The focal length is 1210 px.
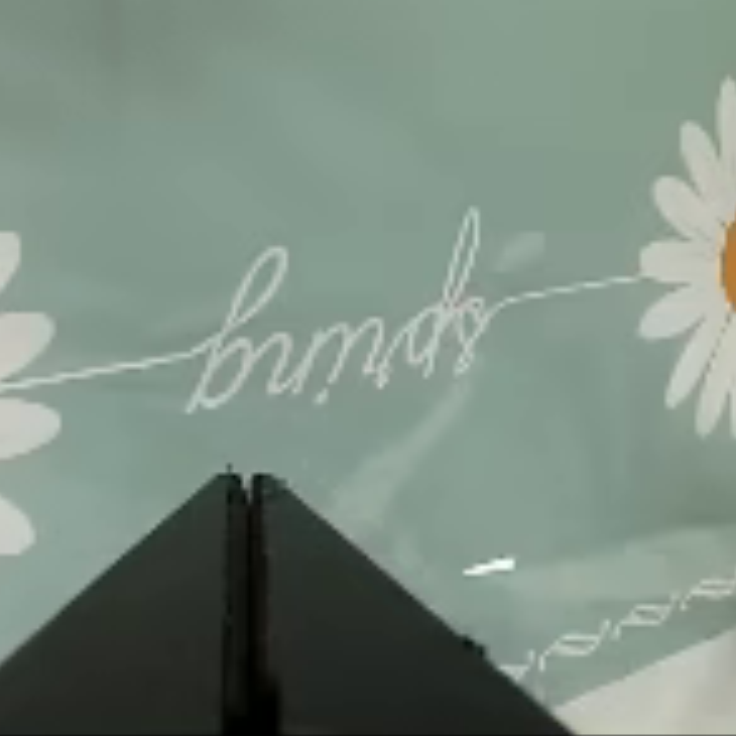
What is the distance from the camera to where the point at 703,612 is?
0.428 metres

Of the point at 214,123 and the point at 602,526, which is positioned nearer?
the point at 214,123

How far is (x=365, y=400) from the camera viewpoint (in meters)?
0.313

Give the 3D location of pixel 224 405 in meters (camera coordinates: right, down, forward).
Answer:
(-0.034, 0.009, 0.286)

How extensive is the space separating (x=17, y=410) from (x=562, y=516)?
0.596 feet

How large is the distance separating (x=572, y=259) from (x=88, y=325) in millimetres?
154

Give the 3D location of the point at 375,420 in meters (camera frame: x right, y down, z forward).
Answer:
(0.002, 0.014, 0.317)

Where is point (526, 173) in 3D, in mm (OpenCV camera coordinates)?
(43, -53, 336)

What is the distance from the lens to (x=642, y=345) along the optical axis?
38.1 cm

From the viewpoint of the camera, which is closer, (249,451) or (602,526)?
(249,451)

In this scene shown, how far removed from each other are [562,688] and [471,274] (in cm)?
14.1

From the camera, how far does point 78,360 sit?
0.259 metres

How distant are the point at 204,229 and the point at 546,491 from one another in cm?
14.5

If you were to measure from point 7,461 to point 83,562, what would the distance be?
0.103 feet

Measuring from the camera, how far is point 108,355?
263 millimetres

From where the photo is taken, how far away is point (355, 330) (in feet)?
1.007

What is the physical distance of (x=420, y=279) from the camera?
1.044 ft

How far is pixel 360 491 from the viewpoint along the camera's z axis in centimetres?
31.8

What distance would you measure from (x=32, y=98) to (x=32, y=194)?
0.020 meters

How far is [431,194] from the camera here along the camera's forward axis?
31.5 cm

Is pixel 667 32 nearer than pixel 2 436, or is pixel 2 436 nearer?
pixel 2 436
